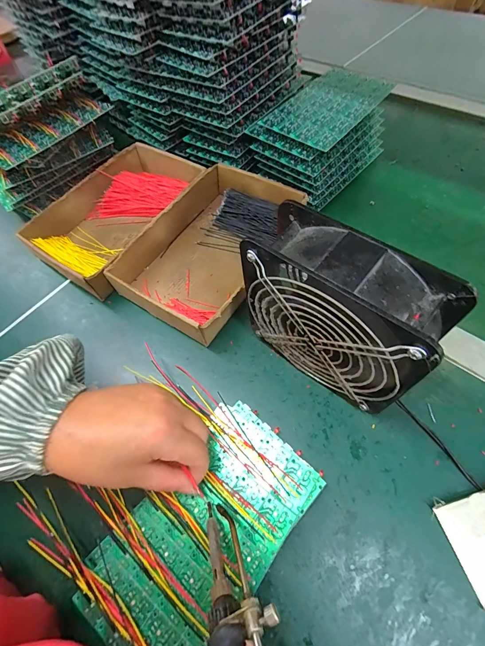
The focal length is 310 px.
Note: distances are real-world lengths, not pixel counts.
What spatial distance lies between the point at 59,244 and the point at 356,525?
474 mm

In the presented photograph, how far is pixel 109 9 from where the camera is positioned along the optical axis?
397mm

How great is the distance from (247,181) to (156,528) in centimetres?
41.3

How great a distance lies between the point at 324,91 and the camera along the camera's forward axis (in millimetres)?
433

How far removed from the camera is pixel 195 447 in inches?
8.63

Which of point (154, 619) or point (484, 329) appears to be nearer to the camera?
point (154, 619)

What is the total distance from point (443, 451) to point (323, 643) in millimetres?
176

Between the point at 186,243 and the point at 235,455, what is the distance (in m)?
0.285

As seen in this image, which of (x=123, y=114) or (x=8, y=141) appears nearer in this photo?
(x=8, y=141)

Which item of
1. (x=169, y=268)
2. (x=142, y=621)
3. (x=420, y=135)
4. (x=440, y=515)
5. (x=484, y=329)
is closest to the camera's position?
(x=142, y=621)

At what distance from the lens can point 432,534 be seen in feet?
0.809

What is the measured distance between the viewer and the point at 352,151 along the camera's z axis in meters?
0.440

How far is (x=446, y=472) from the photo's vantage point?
0.877 feet

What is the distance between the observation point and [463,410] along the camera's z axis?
292 mm

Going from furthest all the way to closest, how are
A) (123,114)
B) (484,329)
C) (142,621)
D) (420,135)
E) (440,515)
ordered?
(123,114) → (420,135) → (484,329) → (440,515) → (142,621)

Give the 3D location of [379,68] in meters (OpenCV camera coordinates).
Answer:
(0.320, -0.592, 0.722)

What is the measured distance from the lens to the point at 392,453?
0.914 ft

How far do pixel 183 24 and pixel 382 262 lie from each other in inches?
15.49

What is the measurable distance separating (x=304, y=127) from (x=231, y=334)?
0.918 feet

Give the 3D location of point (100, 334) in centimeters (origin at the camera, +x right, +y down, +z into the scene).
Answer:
(-17.3, 1.4, 37.6)

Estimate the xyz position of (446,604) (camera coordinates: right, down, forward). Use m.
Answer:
(0.150, 0.207, 0.229)

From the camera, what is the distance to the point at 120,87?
19.24 inches

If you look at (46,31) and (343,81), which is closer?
(343,81)
